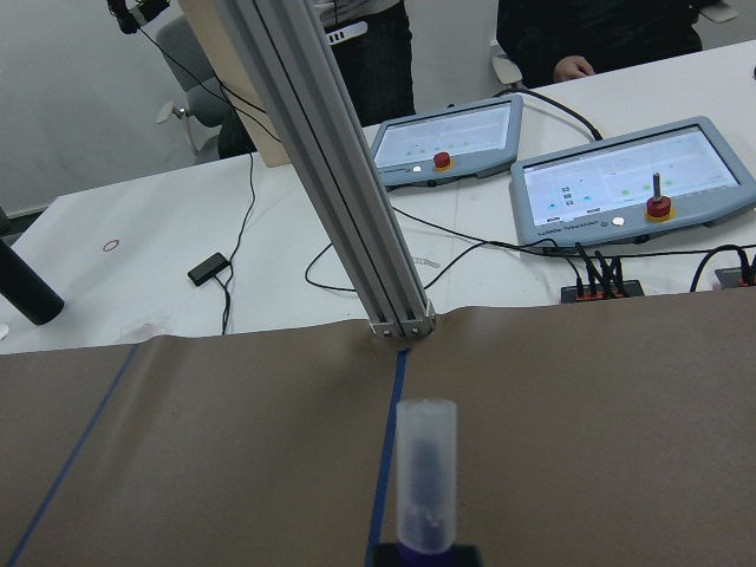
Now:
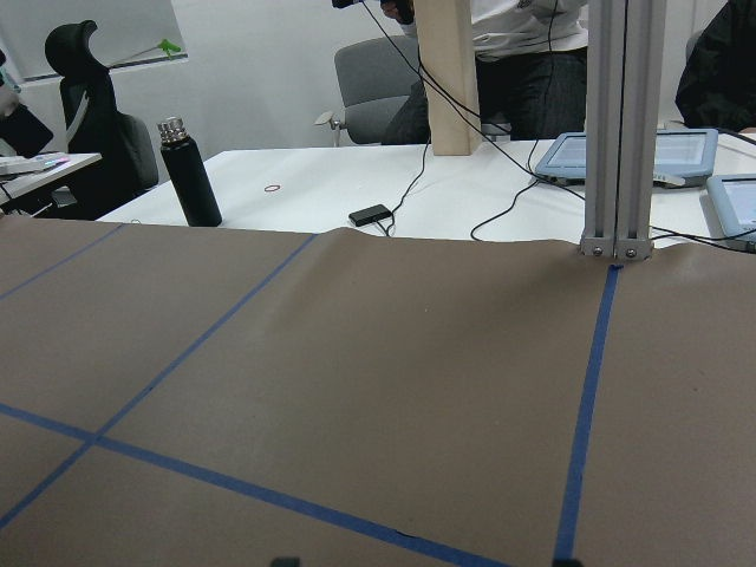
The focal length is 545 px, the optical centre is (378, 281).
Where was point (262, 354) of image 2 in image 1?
[89, 536]
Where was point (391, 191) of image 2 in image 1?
[228, 229]
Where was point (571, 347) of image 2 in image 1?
[362, 470]
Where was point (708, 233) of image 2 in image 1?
[514, 235]
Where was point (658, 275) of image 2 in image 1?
[440, 353]
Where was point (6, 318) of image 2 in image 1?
out of view
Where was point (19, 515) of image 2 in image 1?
out of view
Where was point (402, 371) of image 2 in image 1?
[216, 533]
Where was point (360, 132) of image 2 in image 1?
[210, 114]
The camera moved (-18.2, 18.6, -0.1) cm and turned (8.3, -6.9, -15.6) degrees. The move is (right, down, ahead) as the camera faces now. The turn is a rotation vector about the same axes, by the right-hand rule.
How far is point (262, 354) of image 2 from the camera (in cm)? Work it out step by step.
Same point in image 1: (89, 536)
Lens distortion: small
Corrected for the turn = (89, 536) rotated by (-8.3, 6.9, 15.6) degrees = (84, 536)
Shift in y = 536 − 354 = 182 px
Pixels from centre = 536 − 281 = 255 px
Depth = (focal length × move down − pixels from centre × move ahead) ÷ shift = (545 × 18.6 − 255 × (-0.1)) ÷ 182 = (10137 − (-25.5)) ÷ 182 = 10162.5 ÷ 182 = 55.8 cm
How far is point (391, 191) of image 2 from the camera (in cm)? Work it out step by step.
Same point in image 1: (228, 229)
Lens distortion: small
Corrected for the turn = (228, 229) rotated by (-8.3, 6.9, 15.6) degrees = (305, 279)
Shift in y = 279 − 191 = 88 px
Pixels from centre = 279 − 281 = -2 px
Depth = (focal length × move down − pixels from centre × move ahead) ÷ shift = (545 × 18.6 − (-2) × (-0.1)) ÷ 88 = (10137 − 0.2) ÷ 88 = 10136.8 ÷ 88 = 115.2 cm
